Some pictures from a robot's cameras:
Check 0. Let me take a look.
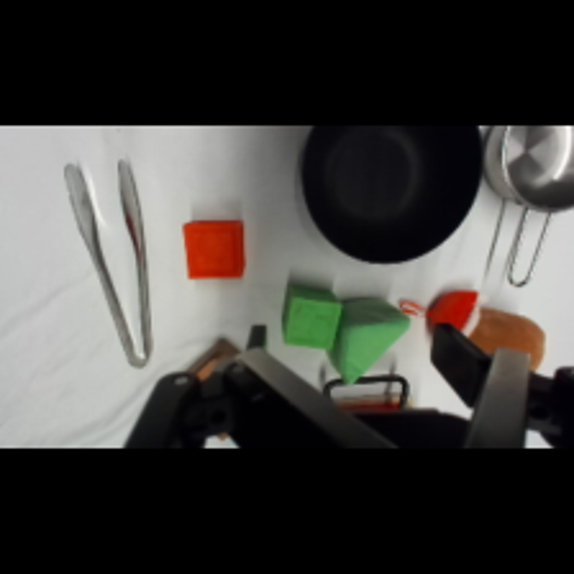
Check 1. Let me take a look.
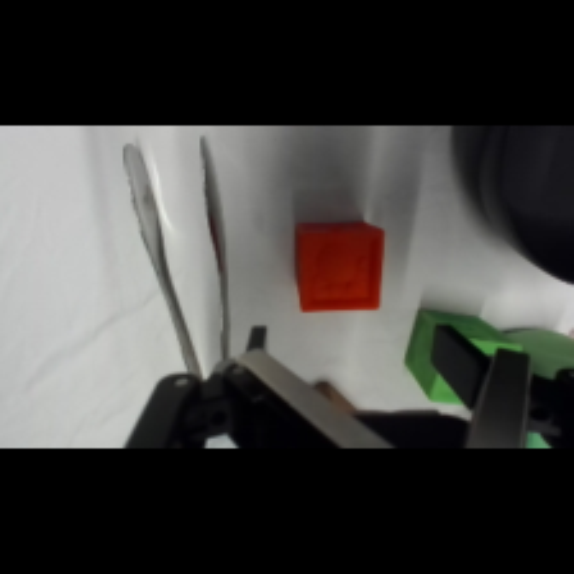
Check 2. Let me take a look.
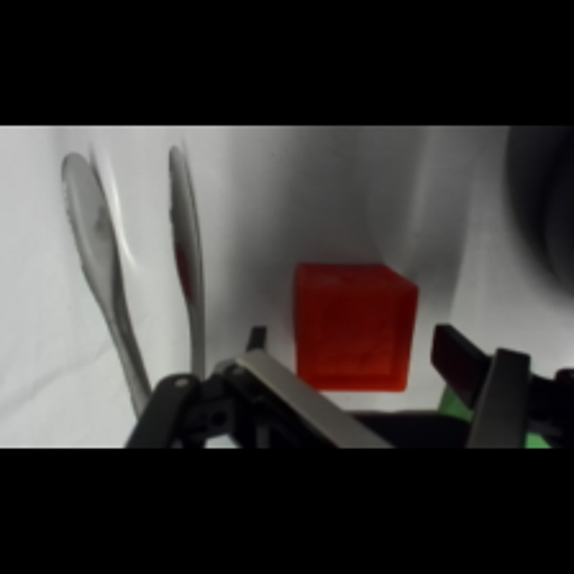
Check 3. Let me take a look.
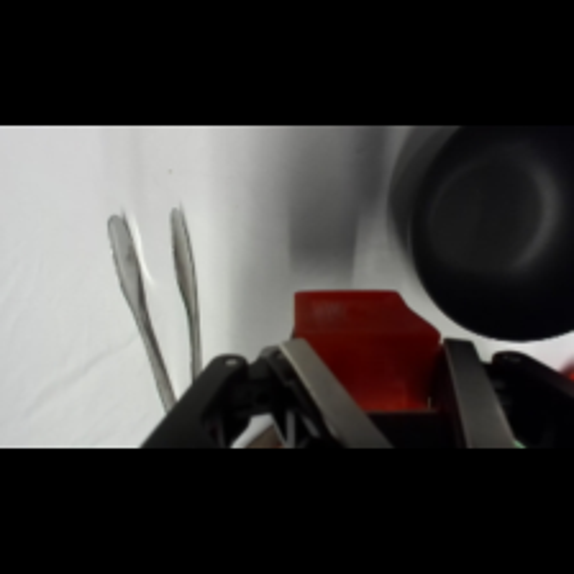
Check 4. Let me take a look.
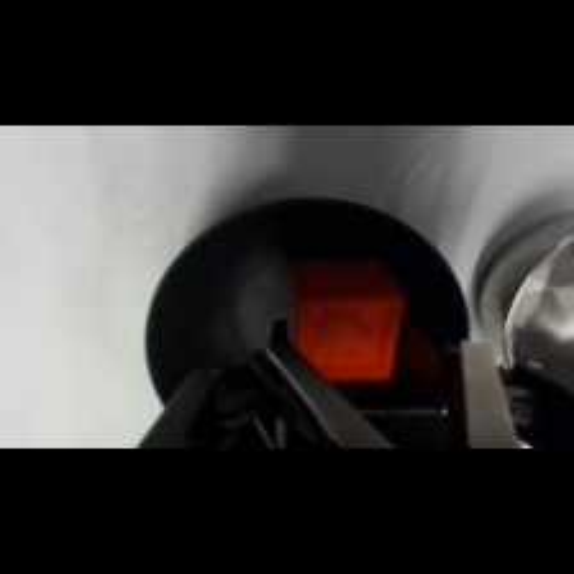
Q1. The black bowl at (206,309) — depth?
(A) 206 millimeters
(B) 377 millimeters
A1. (A) 206 millimeters

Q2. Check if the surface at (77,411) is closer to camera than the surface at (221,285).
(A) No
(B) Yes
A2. (A) No

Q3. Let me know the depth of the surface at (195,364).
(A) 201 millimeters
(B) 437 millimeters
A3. (A) 201 millimeters

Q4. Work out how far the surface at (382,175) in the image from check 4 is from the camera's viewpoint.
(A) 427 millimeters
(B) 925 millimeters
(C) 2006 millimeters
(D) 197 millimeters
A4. (D) 197 millimeters

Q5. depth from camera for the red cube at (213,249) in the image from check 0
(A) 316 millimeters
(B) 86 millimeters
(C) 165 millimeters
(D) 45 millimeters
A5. (A) 316 millimeters

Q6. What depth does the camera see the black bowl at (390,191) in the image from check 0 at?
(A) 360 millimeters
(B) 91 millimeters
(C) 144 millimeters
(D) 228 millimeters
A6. (A) 360 millimeters

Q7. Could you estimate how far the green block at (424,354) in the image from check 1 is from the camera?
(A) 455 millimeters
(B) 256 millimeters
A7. (B) 256 millimeters

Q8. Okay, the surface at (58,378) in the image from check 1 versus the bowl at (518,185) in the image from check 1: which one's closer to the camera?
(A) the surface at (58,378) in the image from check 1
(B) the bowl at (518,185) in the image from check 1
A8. (B) the bowl at (518,185) in the image from check 1

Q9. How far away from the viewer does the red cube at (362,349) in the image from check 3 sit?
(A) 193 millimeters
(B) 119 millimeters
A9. (B) 119 millimeters

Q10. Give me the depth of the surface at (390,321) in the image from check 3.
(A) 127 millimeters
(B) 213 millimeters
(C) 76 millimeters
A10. (A) 127 millimeters

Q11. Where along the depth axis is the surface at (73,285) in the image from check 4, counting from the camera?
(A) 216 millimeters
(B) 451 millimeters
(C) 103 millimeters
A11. (A) 216 millimeters

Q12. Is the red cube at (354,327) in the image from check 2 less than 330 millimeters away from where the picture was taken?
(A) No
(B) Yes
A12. (B) Yes

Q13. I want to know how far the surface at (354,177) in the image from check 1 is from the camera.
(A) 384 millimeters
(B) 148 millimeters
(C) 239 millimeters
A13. (C) 239 millimeters

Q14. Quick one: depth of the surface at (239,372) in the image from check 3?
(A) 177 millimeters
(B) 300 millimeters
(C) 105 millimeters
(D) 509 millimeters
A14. (C) 105 millimeters

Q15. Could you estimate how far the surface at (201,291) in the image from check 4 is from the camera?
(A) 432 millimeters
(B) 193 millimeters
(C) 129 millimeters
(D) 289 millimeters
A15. (B) 193 millimeters

